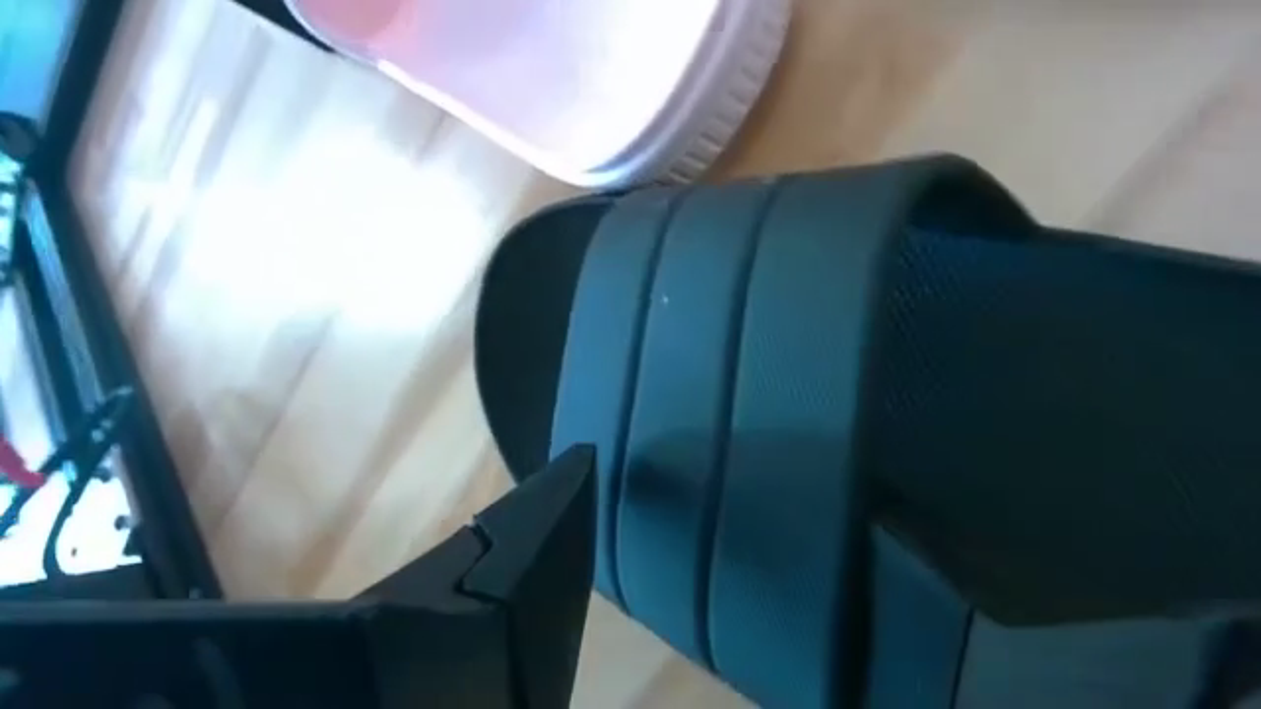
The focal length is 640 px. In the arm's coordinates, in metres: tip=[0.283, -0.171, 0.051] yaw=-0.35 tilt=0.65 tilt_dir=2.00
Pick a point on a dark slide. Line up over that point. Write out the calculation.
Dark slide: at (869, 325)
Spot straight below the gripper: (695, 471)
Offset right in the picture ≈ 0.032 m
Offset up in the picture ≈ 0.021 m
Picture right, in the arm's axes = (cos(yaw), sin(yaw)) = (cos(-0.35), sin(-0.35)) = (0.939, -0.343)
Picture up, in the arm's axes = (-sin(yaw), cos(yaw)) = (0.343, 0.939)
Move = offset right × picture right + offset up × picture up = 0.032 × (0.939, -0.343) + 0.021 × (0.343, 0.939) = (0.037, 0.009) m
New position = tip + move = (0.283, -0.171) + (0.037, 0.009) = (0.320, -0.162) m
Length of the move = √(0.037² + 0.009²) = 0.038 m
Already lined up (within 0.02 m)? 0.038 ≥ 0.02, so no
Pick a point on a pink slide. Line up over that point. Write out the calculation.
Pink slide: at (605, 85)
Spot straight below the gripper: (695, 471)
Offset right in the picture ≈ -0.039 m
Offset up in the picture ≈ 0.098 m
Picture right, in the arm's axes = (cos(yaw), sin(yaw)) = (cos(-0.35), sin(-0.35)) = (0.939, -0.343)
Picture up, in the arm's axes = (-sin(yaw), cos(yaw)) = (0.343, 0.939)
Move = offset right × picture right + offset up × picture up = -0.039 × (0.939, -0.343) + 0.098 × (0.343, 0.939) = (-0.003, 0.105) m
New position = tip + move = (0.283, -0.171) + (-0.003, 0.105) = (0.280, -0.066) m
Length of the move = √((-0.003)² + 0.105²) = 0.105 m
Already lined up (within 0.02 m)? 0.105 ≥ 0.02, so no
